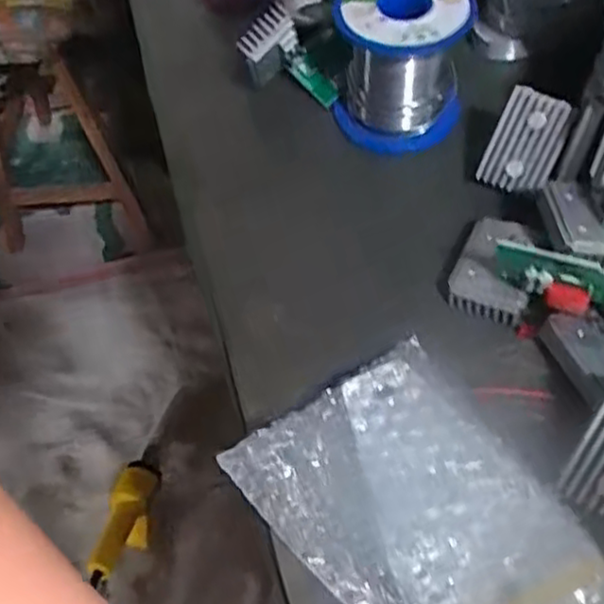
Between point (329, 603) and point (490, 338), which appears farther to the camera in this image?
point (490, 338)

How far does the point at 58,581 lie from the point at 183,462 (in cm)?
89.5

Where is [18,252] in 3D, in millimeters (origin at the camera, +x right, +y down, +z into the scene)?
(-552, -96, 1368)

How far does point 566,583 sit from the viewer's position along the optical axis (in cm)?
22.6

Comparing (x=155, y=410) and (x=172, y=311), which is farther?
(x=172, y=311)

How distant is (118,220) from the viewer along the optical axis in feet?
4.784

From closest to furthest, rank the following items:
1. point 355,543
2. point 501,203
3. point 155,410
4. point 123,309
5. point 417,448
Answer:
point 355,543 → point 417,448 → point 501,203 → point 155,410 → point 123,309

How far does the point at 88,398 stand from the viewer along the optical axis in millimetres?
1160

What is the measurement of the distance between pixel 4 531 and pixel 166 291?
1129 mm

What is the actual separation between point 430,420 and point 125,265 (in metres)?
1.155

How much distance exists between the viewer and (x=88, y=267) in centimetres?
135.7

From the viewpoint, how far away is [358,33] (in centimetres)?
33.0

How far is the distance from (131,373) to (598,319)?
0.976 m

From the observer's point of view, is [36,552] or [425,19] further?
[425,19]

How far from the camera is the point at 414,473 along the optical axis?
0.836 feet

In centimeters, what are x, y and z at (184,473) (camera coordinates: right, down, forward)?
(-18.3, 26.7, 110.1)

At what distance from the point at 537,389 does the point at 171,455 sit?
0.892m

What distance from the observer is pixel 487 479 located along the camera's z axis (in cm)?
25.2

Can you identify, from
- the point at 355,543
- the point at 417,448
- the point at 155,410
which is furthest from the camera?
the point at 155,410

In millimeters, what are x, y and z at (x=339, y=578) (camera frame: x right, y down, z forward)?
(13, 92, 235)

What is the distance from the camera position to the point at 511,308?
304mm

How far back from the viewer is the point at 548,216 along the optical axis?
0.306 metres

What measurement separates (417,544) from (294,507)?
43 mm
